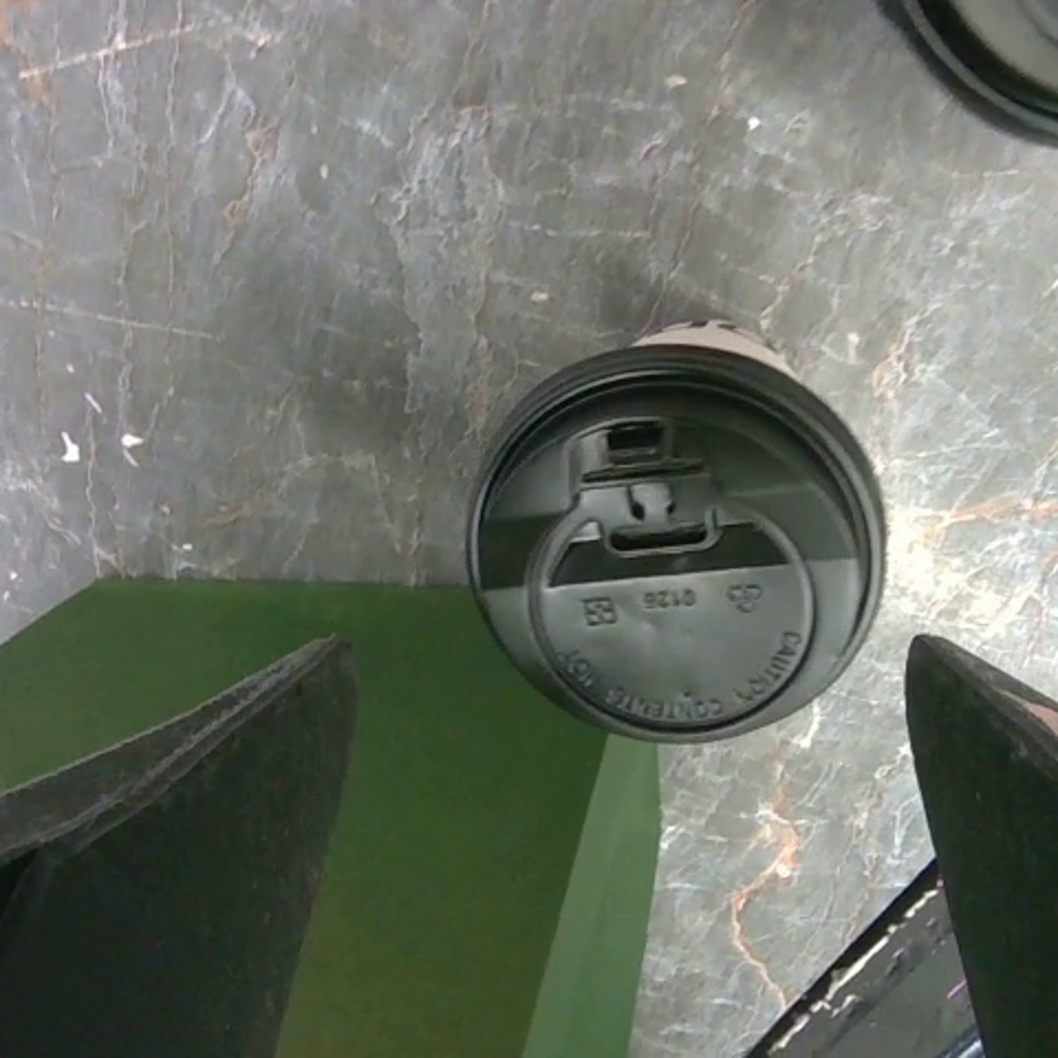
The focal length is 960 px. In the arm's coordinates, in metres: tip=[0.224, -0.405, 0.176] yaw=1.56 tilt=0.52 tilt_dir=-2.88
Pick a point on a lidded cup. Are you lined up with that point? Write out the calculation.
Lidded cup: at (675, 578)
Where the gripper would land: (661, 541)
Error right in the image ≈ 0.002 m
Error up in the image ≈ -0.008 m
Image right, in the arm's axes = (cos(yaw), sin(yaw)) = (cos(1.56), sin(1.56)) = (0.011, 1.000)
Image up, in the arm's axes = (-sin(yaw), cos(yaw)) = (-1.000, 0.011)
Move = error right · image right + error up · image up = 0.002 · (0.011, 1.000) + (-0.008) · (-1.000, 0.011) = (0.008, 0.002) m
Target = tip + move = (0.224, -0.405) + (0.008, 0.002) = (0.232, -0.403) m
Distance to move = √(0.008² + 0.002²) = 0.008 m
Lined up (within 0.02 m)? 0.008 < 0.02, so yes
